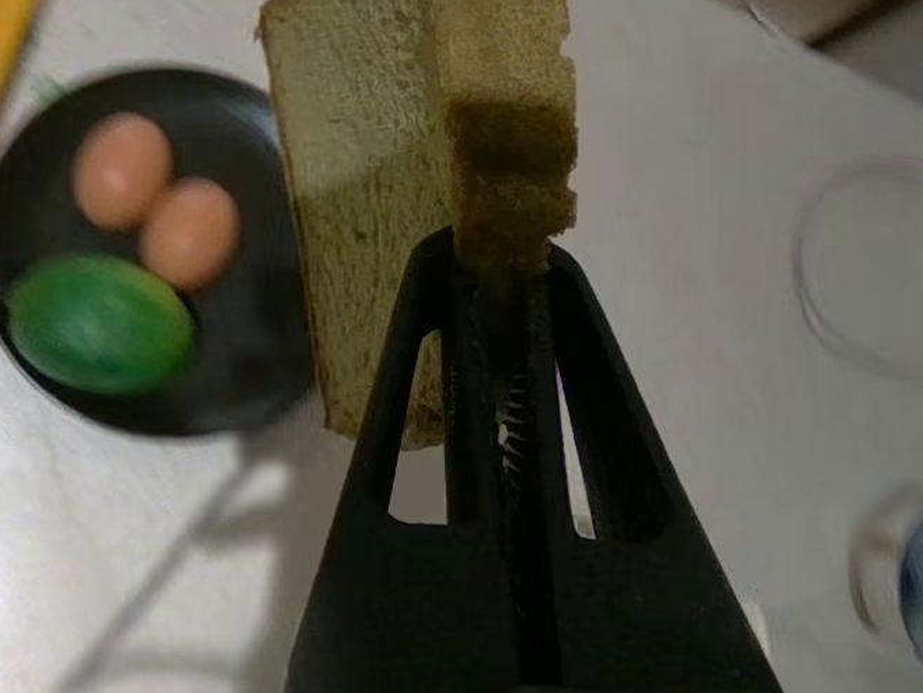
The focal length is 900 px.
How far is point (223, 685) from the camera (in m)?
0.443
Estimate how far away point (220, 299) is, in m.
0.468
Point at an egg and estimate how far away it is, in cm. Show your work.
Position in the image: (195, 226)
Opposite edges: (154, 207), (231, 259)
Apparent size = √((231 − 154)² + (259 − 207)²) = 93 px
Real size ≈ 4.3 cm
Depth = focal length × real size / apparent size = 900 × 4.3 / 93 = 41.6 cm
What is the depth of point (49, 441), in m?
0.442
